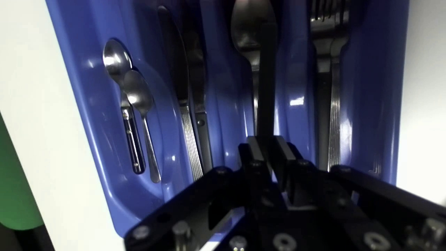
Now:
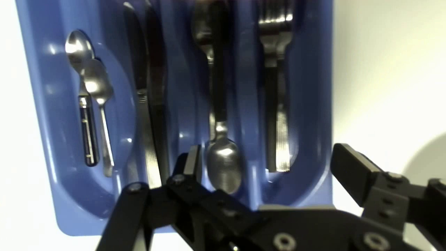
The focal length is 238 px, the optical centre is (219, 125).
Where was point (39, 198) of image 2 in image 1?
[79, 192]
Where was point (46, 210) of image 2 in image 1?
[85, 203]
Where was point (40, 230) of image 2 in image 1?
[80, 219]
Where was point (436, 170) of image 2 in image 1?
out of view
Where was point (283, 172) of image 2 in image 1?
hidden
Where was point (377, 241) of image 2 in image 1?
on the gripper
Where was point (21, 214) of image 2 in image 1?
[63, 204]
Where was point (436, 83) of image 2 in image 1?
out of view
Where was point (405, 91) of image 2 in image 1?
out of view
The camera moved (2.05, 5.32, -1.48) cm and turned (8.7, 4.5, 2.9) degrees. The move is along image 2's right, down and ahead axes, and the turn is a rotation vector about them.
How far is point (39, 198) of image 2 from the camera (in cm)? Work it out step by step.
Same point in image 1: (79, 192)
Lens distortion: small
Corrected for the turn = (79, 192) rotated by (-8.7, -4.5, -2.9) degrees = (48, 247)
Shift in y = 247 − 198 = 49 px
Pixels from centre = 247 − 125 = 122 px
Depth = (focal length × move down − pixels from centre × move ahead) / shift = (238 × 5.32 − 122 × (-1.48)) / 49 = (1266.16 − (-180.56)) / 49 = 1446.72 / 49 = 29.5 cm
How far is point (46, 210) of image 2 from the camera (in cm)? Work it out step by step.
Same point in image 1: (85, 203)
Lens distortion: small
Corrected for the turn = (85, 203) rotated by (-8.7, -4.5, -2.9) degrees = (54, 259)
Shift in y = 259 − 210 = 49 px
Pixels from centre = 259 − 125 = 134 px
Depth = (focal length × move down − pixels from centre × move ahead) / shift = (238 × 5.32 − 134 × (-1.48)) / 49 = (1266.16 − (-198.32)) / 49 = 1464.48 / 49 = 29.9 cm
